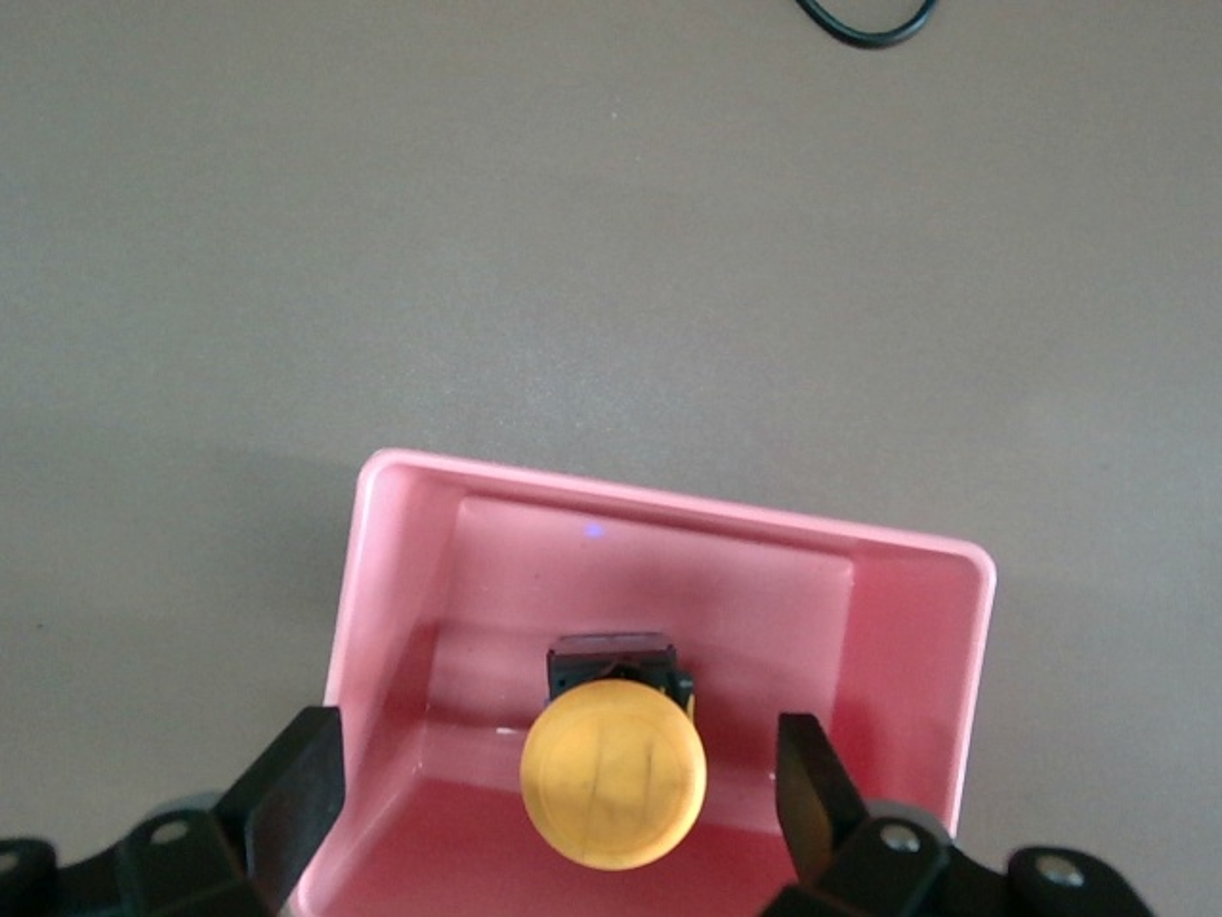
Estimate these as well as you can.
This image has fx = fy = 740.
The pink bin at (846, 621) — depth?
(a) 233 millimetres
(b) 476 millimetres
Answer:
a
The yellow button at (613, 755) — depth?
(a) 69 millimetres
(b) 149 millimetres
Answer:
b
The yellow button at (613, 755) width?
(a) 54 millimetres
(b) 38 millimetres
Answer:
b
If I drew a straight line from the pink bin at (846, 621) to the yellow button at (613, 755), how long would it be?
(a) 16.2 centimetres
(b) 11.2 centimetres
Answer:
b
